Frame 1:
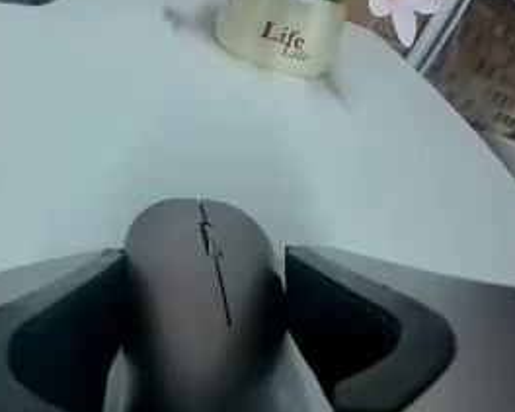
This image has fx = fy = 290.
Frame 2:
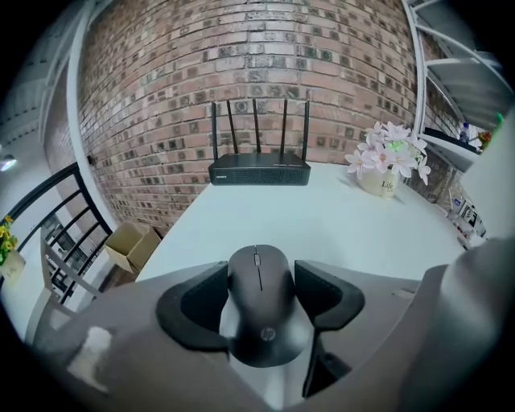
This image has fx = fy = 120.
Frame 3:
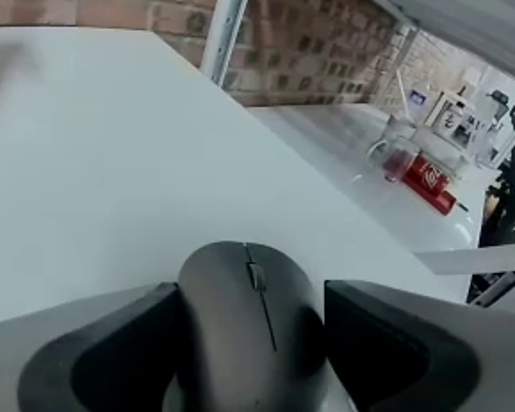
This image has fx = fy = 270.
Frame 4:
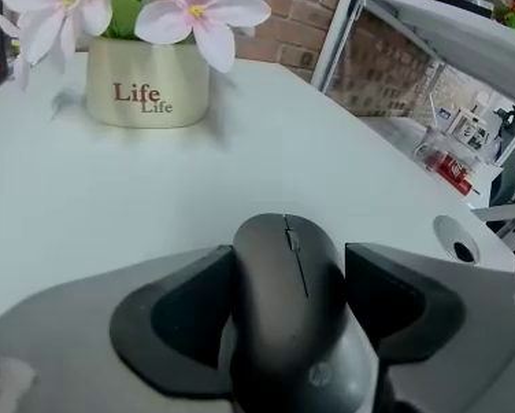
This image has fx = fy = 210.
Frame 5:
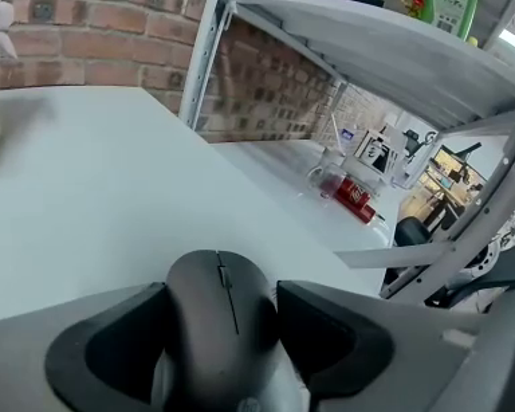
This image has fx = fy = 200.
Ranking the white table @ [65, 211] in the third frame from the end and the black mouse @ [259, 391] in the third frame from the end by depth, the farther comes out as the white table.
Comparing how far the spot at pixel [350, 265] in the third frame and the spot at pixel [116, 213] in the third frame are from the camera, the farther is the spot at pixel [350, 265] in the third frame.
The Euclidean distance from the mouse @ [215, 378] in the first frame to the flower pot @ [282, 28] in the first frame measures 24 centimetres.
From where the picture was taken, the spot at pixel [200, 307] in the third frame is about 11 centimetres away.
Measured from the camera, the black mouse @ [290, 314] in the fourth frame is 8 centimetres away.
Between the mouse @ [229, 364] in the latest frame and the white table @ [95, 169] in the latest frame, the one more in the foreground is the mouse.
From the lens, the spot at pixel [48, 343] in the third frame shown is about 6 centimetres away.
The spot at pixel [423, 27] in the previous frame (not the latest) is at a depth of 34 centimetres.
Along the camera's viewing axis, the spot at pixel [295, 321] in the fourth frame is 8 centimetres out.
